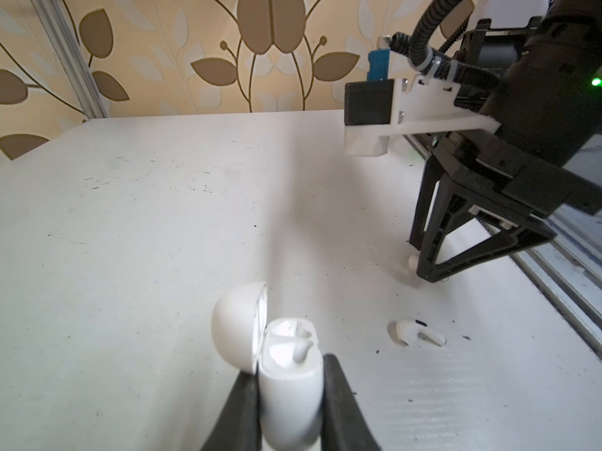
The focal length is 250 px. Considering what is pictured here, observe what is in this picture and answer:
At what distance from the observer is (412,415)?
149 mm

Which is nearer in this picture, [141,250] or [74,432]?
[74,432]

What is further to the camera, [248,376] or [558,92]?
[558,92]

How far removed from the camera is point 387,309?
20.2 centimetres

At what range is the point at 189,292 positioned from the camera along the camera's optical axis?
0.215 meters

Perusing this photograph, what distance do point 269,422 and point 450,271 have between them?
0.174 metres

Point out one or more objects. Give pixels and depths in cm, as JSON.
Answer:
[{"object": "white case", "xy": [291, 410], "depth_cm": 7.1}]

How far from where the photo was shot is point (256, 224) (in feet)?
0.929

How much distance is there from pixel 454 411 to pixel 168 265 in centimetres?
24.3

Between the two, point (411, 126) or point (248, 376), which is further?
point (411, 126)

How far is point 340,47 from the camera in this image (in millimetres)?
591

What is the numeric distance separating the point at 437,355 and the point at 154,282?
0.234 meters

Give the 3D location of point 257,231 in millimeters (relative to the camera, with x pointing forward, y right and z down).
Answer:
(274, -47, 6)

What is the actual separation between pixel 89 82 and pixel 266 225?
67.4cm

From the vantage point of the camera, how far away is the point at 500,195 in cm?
14.9

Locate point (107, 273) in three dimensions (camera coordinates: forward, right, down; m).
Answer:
(0.233, -0.184, 0.042)

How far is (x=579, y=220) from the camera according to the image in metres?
0.272

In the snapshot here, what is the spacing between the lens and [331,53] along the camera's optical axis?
595mm
